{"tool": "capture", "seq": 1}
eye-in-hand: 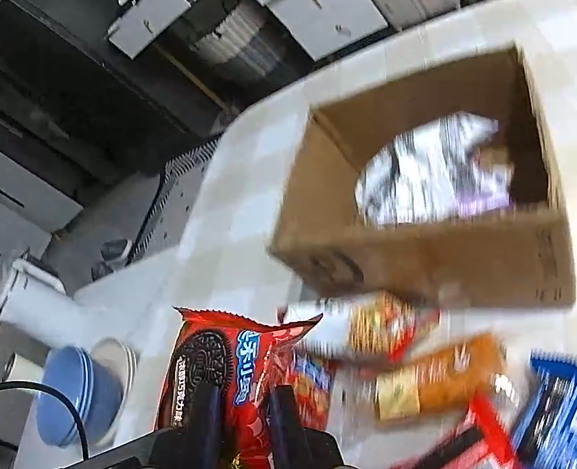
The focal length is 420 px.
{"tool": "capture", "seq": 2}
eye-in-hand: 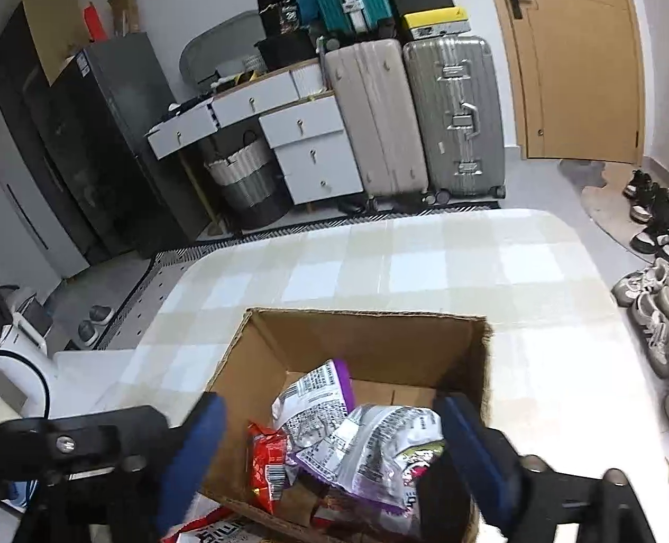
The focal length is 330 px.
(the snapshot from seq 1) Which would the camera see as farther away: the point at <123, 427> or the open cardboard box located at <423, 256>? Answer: the point at <123, 427>
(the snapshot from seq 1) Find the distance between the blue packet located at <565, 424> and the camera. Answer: 19.5 centimeters
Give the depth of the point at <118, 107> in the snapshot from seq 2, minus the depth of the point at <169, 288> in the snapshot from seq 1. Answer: 82.3 centimeters
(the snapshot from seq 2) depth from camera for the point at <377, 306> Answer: 43.1 centimeters
